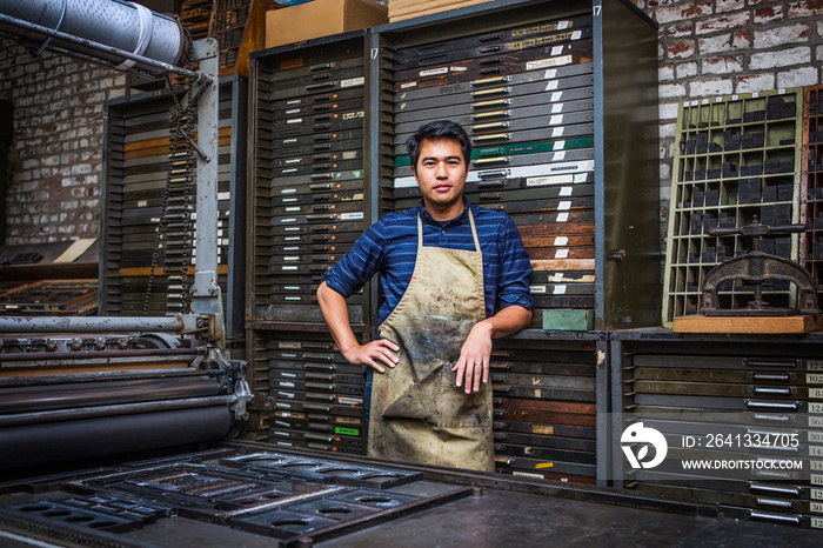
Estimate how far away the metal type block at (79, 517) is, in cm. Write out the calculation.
Edge pixels: (19, 504), (138, 527)
Real span ~ 21.8 cm
Span in the image = sqrt((138 - 19)**2 + (527 - 504)**2) = 121 px
Focal length ~ 770 px
Depth = focal length * real span / span in the image = 770 * 21.8 / 121 = 138.7 cm
